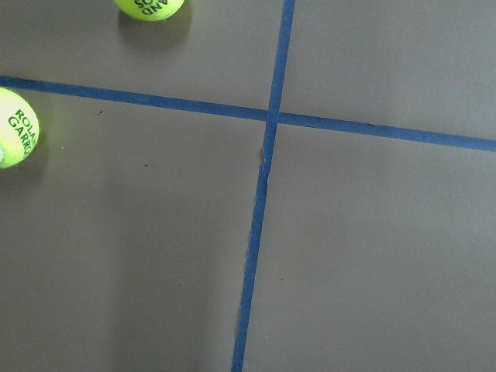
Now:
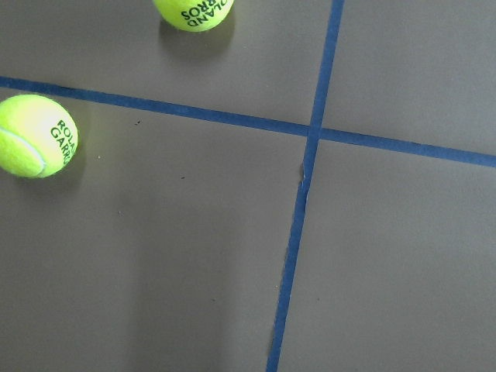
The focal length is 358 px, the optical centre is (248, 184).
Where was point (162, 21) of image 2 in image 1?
[119, 12]
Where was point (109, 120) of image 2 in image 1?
[71, 111]
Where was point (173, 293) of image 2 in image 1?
[139, 279]
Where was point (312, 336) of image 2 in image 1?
[278, 316]
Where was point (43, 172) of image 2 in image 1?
[4, 162]
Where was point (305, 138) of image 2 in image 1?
[264, 122]
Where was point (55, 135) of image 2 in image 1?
[13, 124]
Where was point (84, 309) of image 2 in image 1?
[51, 299]
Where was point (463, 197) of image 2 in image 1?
[417, 174]
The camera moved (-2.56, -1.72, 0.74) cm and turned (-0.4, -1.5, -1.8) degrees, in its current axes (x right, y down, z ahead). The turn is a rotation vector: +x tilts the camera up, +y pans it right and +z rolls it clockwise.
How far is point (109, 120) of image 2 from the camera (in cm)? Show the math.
Same point in image 1: (71, 111)
Lens distortion: small
Without the rotation = (71, 111) rotated by (0.4, 1.5, 1.8) degrees = (85, 104)
Parallax in x = 85 − 109 = -24 px
Pixels from centre = 85 − 248 = -163 px
Depth = (focal length × move right − pixels from centre × move ahead) ÷ parallax = (358 × (-2.56) − (-163) × 0.74) ÷ (-24) = (-916.48 − (-120.62)) ÷ (-24) = -795.86 ÷ (-24) = 33.2 cm
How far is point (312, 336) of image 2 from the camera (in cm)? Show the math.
Same point in image 1: (278, 316)
Lens distortion: small
Without the rotation = (278, 316) rotated by (0.4, 1.5, 1.8) degrees = (283, 315)
Parallax in x = 283 − 312 = -29 px
Pixels from centre = 283 − 248 = 35 px
Depth = (focal length × move right − pixels from centre × move ahead) ÷ parallax = (358 × (-2.56) − 35 × 0.74) ÷ (-29) = (-916.48 − 25.9) ÷ (-29) = -942.38 ÷ (-29) = 32.5 cm
